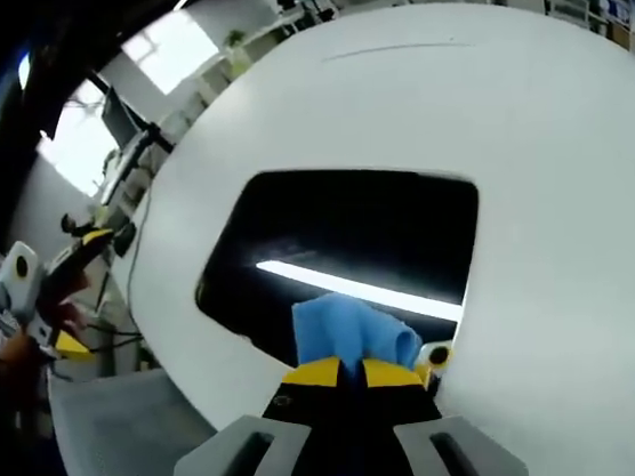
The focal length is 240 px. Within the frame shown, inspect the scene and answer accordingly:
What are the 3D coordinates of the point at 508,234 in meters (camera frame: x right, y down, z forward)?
(0.119, -0.004, 0.117)

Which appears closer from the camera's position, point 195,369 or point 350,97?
point 195,369

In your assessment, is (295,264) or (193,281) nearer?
(295,264)

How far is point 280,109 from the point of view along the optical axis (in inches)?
13.59

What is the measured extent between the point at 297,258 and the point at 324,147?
0.411ft

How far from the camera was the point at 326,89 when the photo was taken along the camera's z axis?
12.36 inches

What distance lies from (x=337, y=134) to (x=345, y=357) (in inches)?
8.49

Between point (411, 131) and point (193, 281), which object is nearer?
point (411, 131)

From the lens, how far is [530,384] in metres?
0.072

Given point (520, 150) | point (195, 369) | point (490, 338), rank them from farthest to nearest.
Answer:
point (195, 369) → point (520, 150) → point (490, 338)

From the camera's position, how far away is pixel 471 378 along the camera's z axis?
0.093 metres

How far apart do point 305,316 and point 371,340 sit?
1.59 inches

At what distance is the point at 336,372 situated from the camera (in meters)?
0.087

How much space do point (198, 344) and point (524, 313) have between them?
10.30 inches

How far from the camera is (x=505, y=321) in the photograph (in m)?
0.097

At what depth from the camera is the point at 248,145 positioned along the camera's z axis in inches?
12.91

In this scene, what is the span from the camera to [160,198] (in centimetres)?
44.8

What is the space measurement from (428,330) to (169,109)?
5.039m

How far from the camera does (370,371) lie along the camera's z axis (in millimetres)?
87

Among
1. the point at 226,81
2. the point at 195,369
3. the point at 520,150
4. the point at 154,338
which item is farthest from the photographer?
the point at 226,81

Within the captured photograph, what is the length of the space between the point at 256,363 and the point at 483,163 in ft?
0.755

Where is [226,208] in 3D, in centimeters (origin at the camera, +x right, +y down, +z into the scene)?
(-10.8, -3.6, 27.1)

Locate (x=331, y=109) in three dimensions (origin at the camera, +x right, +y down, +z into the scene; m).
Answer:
(0.014, -0.163, 0.273)
